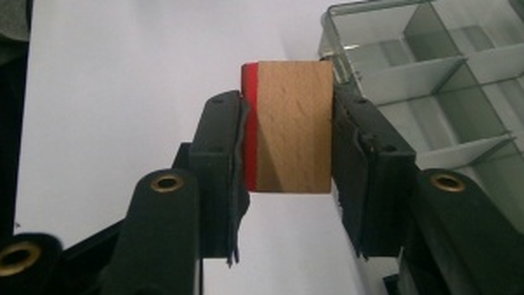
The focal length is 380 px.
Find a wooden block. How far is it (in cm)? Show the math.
Pixel: (287, 85)
Edges: (288, 61), (288, 191)
Apparent size = 191 - 61 = 130 px
True size ~ 3.2 cm
Distance from the camera = focal length * true size / apparent size = 380 * 3.2 / 130 = 9.4 cm
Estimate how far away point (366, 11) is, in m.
0.23
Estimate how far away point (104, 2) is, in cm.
27.3
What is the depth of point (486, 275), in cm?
4.8
